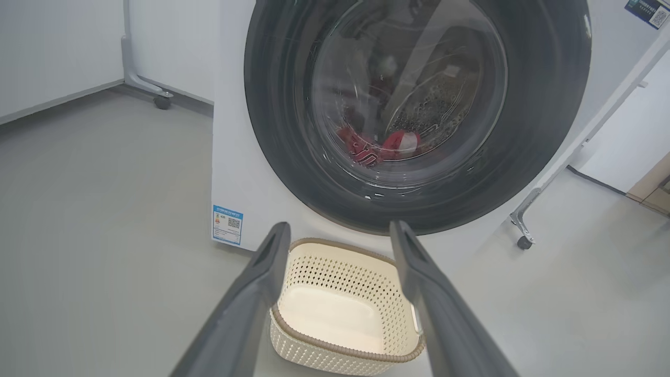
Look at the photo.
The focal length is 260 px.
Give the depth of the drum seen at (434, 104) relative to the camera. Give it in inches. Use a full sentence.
The estimated depth of the drum seen at (434, 104) from the camera is 17.4 inches.

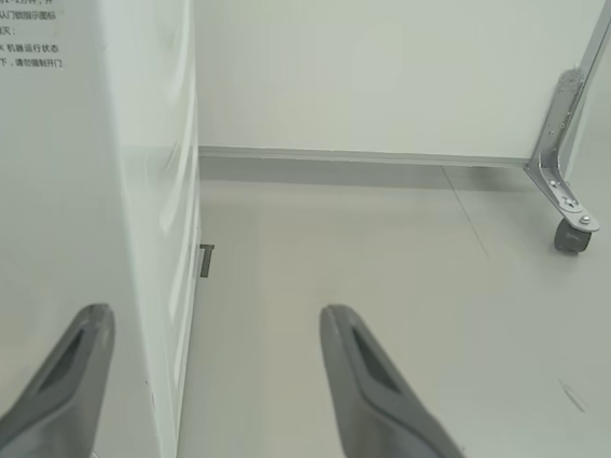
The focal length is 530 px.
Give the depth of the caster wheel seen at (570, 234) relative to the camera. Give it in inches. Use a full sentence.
The estimated depth of the caster wheel seen at (570, 234) from the camera is 33.9 inches.

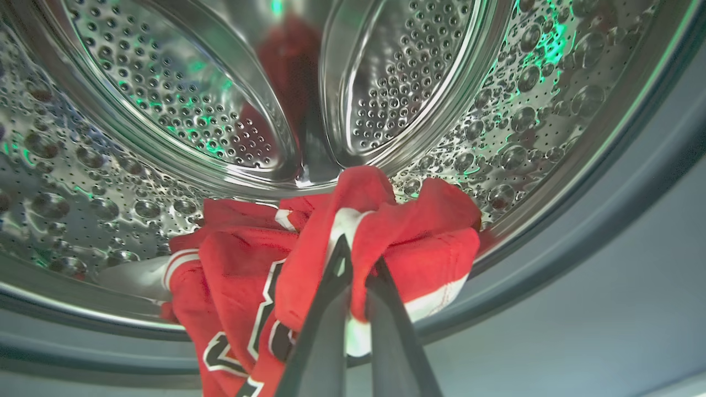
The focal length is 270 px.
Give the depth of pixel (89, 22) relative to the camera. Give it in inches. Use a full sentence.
The estimated depth of pixel (89, 22) from the camera is 9.5 inches.

